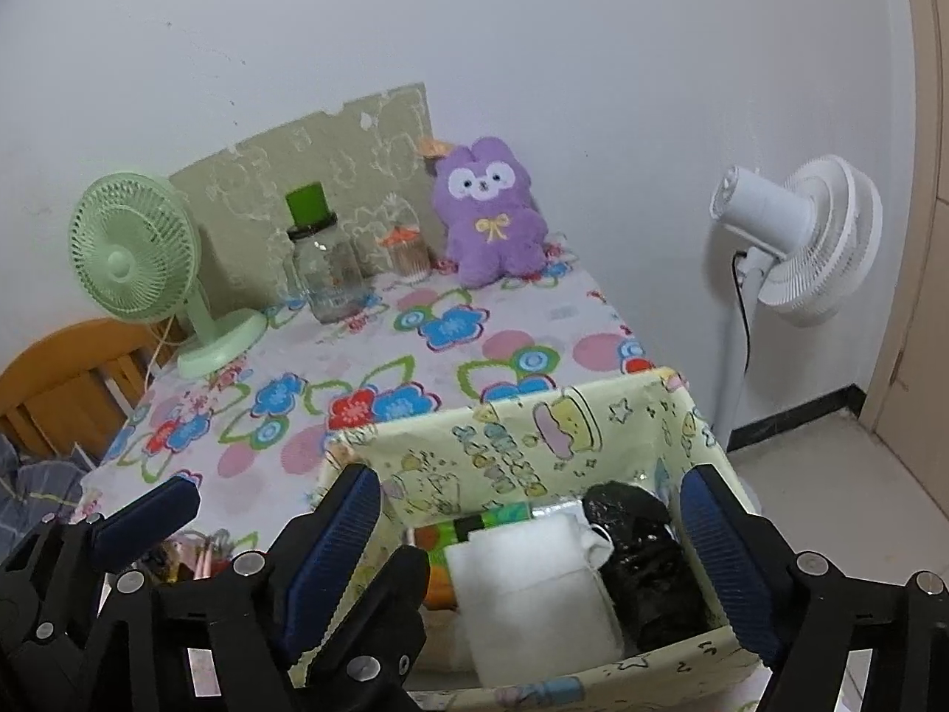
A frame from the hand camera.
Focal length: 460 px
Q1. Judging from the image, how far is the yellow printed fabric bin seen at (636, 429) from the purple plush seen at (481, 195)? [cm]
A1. 42.2 centimetres

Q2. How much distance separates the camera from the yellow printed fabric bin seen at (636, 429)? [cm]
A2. 25.0 centimetres

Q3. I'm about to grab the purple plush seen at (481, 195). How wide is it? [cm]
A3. 11.9 centimetres

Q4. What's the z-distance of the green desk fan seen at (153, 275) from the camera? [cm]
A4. 41.9 centimetres

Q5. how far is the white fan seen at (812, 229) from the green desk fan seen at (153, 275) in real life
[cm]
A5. 90.5 centimetres

